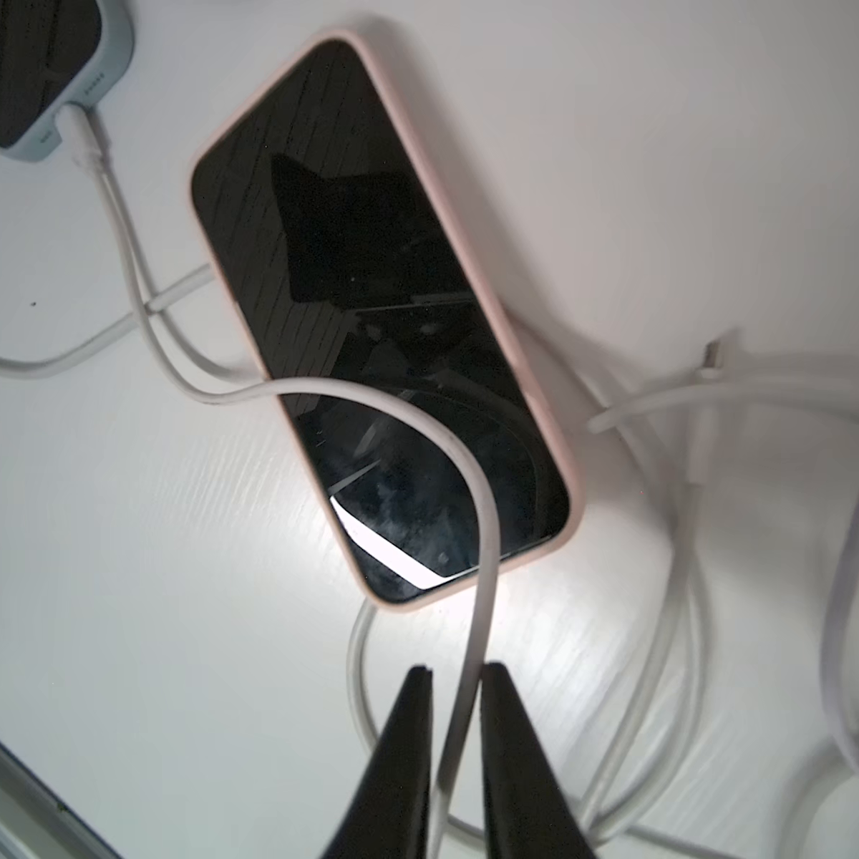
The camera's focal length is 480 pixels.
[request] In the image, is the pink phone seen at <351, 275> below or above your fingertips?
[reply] above
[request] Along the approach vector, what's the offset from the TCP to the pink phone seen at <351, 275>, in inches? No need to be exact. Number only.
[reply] 3
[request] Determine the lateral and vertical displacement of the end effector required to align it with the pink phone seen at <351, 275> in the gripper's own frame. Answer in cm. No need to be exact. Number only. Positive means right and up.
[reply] (-4, 6)
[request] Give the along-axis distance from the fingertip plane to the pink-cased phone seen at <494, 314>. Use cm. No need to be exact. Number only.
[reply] 7
